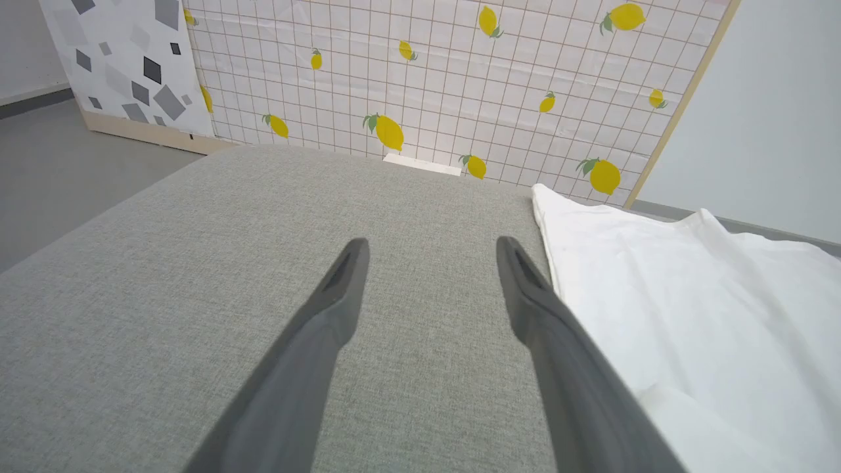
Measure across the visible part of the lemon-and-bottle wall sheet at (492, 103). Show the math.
Real size ≈ 125.0 cm
Opposite edges: (212, 103), (679, 103)
Apparent size = 679 - 212 = 467 px
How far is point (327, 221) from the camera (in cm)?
28.7
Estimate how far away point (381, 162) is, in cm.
42.1
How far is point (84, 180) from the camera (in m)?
0.918
